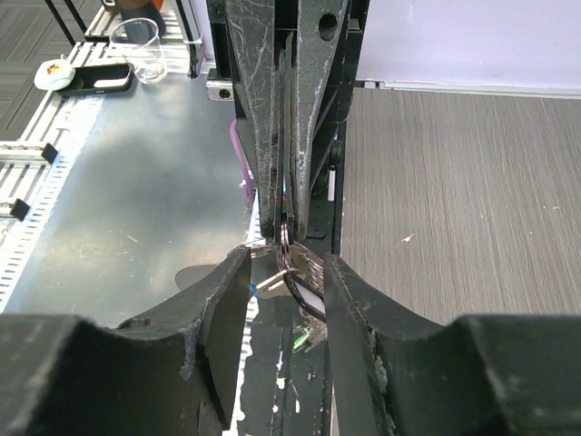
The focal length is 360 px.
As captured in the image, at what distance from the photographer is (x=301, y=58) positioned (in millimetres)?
132

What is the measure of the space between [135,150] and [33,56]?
1.942m

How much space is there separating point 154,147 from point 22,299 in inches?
12.19

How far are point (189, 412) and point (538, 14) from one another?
795 millimetres

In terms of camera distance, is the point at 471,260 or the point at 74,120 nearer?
the point at 471,260

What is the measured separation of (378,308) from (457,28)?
28.44 inches

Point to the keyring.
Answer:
(292,272)

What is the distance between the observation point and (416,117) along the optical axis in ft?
2.119

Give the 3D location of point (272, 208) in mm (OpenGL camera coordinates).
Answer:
(-8, 4, -141)

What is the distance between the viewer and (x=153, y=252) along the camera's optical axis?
0.537 m

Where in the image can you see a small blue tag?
(252, 289)

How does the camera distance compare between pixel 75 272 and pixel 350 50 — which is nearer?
pixel 350 50

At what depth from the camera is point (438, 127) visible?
0.632 m

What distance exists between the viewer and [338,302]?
10.3 cm

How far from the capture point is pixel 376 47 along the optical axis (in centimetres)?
69.4

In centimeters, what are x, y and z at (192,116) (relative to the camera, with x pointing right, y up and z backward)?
(-18.7, 18.9, -66.5)

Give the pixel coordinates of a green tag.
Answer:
(303,340)

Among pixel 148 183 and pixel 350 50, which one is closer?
pixel 350 50

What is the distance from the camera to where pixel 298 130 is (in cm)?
13.5

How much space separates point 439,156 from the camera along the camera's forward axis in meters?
0.603
